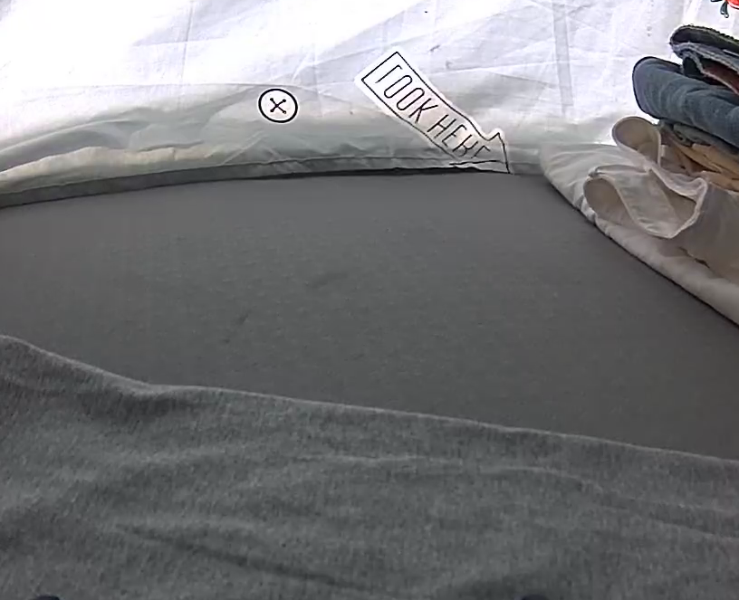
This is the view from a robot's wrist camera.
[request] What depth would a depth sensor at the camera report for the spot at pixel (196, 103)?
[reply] 0.477 m
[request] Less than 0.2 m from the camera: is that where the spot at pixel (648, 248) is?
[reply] no
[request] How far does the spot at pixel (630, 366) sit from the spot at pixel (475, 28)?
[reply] 0.347 m
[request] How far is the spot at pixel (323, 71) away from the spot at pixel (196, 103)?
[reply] 0.098 m
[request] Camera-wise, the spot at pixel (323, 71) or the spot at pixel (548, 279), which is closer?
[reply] the spot at pixel (548, 279)
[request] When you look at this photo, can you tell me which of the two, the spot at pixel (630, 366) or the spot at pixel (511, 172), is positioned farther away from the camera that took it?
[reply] the spot at pixel (511, 172)
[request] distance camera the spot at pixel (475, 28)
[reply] 0.512 m
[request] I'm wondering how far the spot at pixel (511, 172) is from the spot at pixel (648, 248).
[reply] 0.180 m
